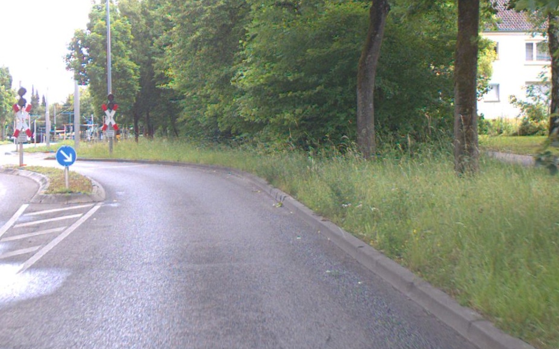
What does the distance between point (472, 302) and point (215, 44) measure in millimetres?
27882

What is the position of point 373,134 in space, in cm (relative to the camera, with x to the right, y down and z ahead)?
(222, -92, 2336)

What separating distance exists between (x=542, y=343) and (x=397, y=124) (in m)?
19.6

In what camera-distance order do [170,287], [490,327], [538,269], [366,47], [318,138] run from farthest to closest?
[318,138] → [366,47] → [170,287] → [538,269] → [490,327]

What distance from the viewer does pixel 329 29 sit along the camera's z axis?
1082 inches

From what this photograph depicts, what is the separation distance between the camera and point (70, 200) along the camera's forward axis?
1895 cm

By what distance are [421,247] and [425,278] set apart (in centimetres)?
84

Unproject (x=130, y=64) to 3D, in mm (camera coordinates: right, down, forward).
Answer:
(-8451, -5921, 54469)

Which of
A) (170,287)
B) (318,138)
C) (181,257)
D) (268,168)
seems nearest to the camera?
(170,287)

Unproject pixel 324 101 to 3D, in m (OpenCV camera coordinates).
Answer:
(1.19, -1.84, 25.80)

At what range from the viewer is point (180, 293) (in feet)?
28.4

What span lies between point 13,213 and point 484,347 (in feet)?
37.9

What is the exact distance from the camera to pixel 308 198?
54.4 ft

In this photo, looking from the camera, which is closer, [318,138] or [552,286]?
[552,286]

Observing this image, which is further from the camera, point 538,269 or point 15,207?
point 15,207

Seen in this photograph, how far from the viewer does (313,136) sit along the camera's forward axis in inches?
990

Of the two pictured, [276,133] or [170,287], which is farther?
[276,133]

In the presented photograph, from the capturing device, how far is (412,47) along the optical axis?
24971 mm

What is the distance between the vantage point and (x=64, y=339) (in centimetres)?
685

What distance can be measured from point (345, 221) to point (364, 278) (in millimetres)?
3651

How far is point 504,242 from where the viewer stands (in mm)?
9360

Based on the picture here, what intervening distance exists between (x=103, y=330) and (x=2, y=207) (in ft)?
36.9

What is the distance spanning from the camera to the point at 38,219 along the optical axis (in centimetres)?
1518
